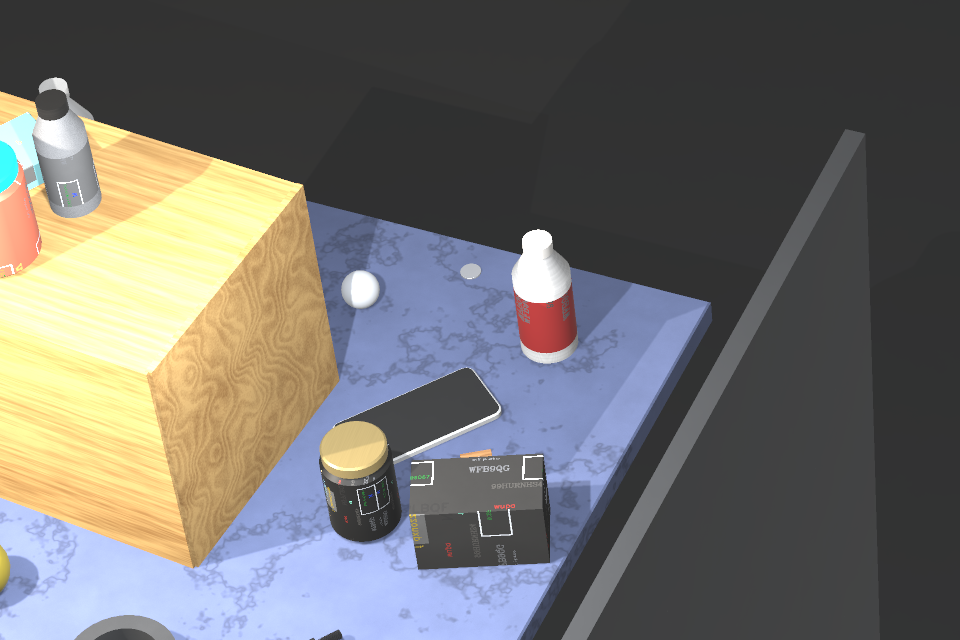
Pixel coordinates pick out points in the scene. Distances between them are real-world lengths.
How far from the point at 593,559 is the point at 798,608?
773 mm

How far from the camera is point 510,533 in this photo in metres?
3.295

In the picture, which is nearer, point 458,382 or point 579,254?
point 458,382

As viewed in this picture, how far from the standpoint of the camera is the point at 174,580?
3.358 meters

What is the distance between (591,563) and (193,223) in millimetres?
1088

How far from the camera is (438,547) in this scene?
3312 mm

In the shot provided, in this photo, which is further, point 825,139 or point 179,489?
point 825,139

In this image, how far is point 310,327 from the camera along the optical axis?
3.433 metres

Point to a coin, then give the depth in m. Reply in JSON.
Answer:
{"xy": [470, 271], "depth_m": 3.615}

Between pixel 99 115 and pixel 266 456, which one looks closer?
pixel 266 456

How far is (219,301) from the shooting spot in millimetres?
3251

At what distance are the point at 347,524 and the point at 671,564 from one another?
0.408 metres

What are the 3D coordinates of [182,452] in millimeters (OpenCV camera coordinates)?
(-280, 125, 3271)

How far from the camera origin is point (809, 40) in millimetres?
4881

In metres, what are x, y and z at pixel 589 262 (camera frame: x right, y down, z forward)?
(0.145, -0.076, 4.611)

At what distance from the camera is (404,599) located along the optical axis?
3.312 metres

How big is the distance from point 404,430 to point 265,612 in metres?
0.254

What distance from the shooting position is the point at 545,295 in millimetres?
3445
